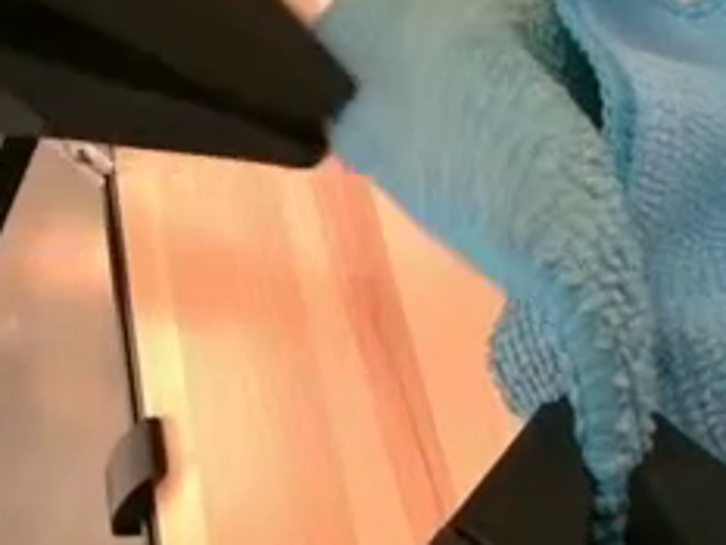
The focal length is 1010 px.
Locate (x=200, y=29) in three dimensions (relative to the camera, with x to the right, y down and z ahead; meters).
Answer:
(-0.021, -0.032, 0.135)

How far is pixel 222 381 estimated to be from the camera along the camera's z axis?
36.9 cm

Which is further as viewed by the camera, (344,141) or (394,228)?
(394,228)

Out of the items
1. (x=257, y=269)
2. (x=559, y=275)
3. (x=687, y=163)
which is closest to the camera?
(x=559, y=275)

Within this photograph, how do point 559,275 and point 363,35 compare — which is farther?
point 363,35

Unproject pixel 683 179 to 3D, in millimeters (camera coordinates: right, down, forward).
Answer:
(44, -13, 135)

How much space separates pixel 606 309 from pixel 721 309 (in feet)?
0.100

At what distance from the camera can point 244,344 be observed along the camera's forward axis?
35.6 centimetres

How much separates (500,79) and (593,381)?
0.046 m

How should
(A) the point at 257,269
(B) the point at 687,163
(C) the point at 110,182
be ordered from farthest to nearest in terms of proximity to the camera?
(C) the point at 110,182, (A) the point at 257,269, (B) the point at 687,163

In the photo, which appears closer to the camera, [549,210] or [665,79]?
[549,210]

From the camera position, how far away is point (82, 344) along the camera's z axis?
517 mm

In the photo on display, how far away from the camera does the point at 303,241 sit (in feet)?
1.066

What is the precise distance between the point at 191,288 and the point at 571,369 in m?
0.315

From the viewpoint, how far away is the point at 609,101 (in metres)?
0.129

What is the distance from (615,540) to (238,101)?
8.1 centimetres

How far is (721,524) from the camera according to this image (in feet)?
0.237

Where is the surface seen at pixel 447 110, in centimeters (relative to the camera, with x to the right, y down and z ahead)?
(1.1, -2.0, 12.6)

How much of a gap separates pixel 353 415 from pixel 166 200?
18.1 centimetres

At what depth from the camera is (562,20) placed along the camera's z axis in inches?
5.33

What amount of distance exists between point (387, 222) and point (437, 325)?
39mm

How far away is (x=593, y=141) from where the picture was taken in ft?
0.376

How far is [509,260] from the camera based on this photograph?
0.110m
